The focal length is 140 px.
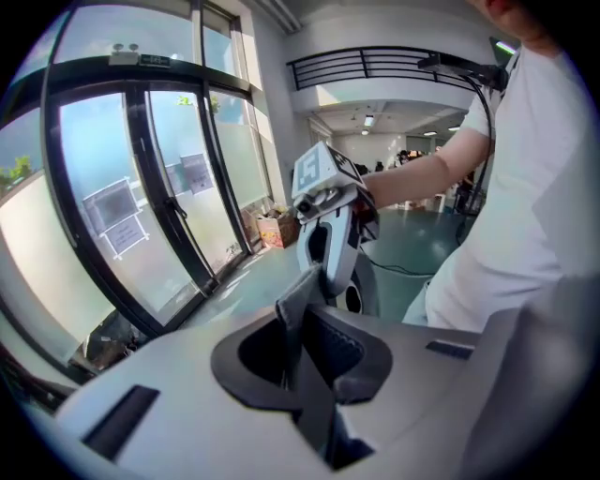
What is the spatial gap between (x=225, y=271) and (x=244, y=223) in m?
0.762

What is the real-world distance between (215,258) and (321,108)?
3.704 m

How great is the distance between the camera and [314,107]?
97.71 inches

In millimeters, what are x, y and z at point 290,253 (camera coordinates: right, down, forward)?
(-130, 254, 2157)

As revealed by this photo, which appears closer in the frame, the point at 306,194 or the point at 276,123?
the point at 306,194

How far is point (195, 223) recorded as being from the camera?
4.606ft

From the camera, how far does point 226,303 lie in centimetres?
144.8

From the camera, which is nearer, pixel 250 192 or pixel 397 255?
pixel 397 255

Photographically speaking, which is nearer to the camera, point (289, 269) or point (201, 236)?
point (201, 236)

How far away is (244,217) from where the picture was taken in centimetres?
214.6

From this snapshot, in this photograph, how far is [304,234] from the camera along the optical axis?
0.637 feet

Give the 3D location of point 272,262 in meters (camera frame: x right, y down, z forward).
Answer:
(-0.383, 0.365, 2.027)

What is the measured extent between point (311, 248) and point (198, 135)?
6.480ft

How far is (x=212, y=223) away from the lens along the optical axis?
161.7 centimetres

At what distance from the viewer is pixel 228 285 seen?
1.697m

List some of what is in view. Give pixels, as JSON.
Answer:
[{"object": "fabric", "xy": [297, 314]}]

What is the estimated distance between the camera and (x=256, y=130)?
6.672 ft

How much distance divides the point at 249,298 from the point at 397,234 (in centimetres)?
245.5
